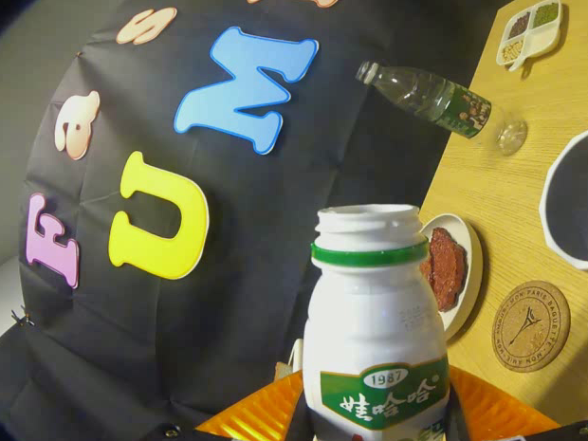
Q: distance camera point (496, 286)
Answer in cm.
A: 26.0 cm from the camera.
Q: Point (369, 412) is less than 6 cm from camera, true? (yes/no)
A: No.
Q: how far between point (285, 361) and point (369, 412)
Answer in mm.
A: Close to 721 mm.
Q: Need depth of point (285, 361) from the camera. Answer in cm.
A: 72.0 cm.
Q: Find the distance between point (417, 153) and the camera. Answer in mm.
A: It's 629 mm away.
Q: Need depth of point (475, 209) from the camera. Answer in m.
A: It's 0.362 m away.
